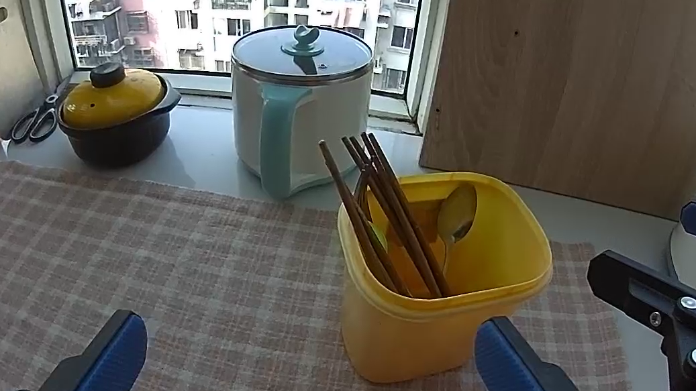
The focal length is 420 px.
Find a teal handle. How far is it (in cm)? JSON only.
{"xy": [280, 100], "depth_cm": 39.7}
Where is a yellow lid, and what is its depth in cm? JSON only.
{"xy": [117, 94], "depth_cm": 48.7}
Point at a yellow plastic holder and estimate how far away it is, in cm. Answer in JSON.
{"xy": [396, 336], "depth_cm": 25.4}
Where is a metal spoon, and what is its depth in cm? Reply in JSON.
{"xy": [456, 215], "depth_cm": 32.4}
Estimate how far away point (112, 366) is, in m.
0.09
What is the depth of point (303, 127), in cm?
43.3
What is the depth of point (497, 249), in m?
0.32
